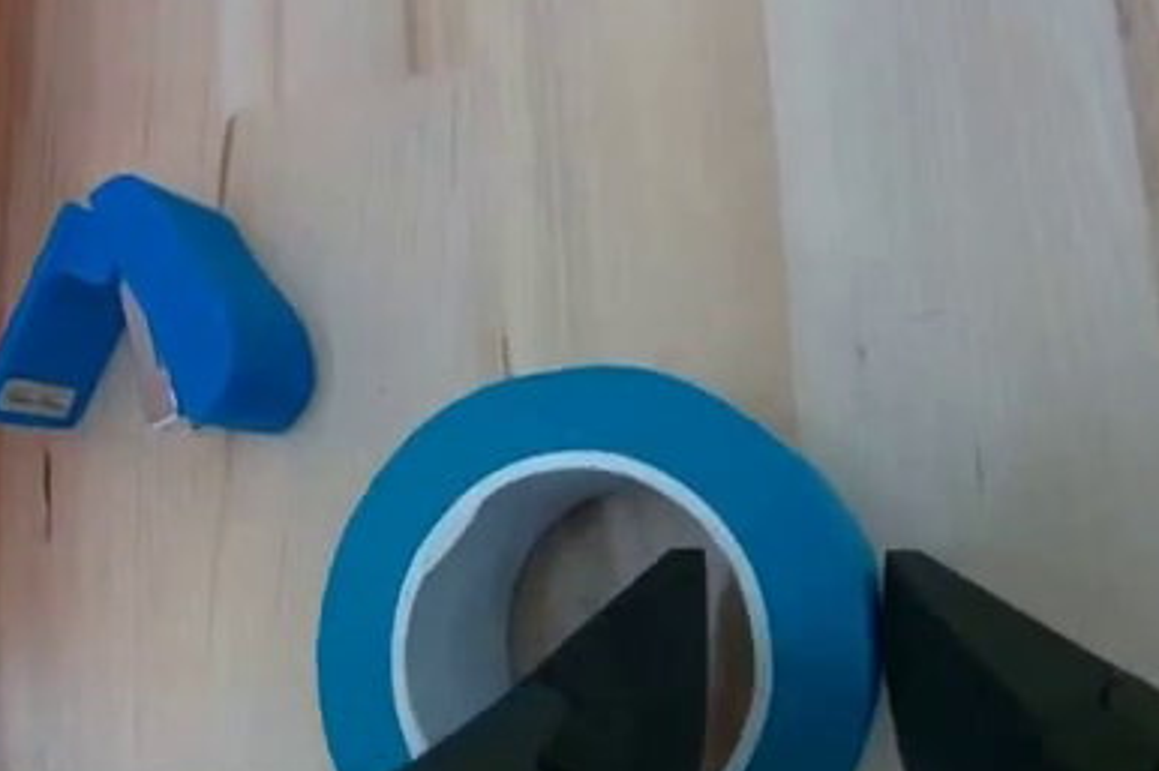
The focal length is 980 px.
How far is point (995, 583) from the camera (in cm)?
11.3
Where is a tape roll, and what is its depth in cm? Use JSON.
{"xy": [581, 430], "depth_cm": 10.3}
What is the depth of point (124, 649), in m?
0.142
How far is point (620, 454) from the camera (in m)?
0.102
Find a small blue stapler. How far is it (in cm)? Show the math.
Location: (148, 274)
Opposite edges: (21, 302), (291, 305)
Span in the image = sqrt((291 - 21)^2 + (305 - 302)^2) = 270 px
True span ≈ 3.8 cm
Distance from the camera = focal length * true span / span in the image = 980 * 3.8 / 270 = 13.8 cm
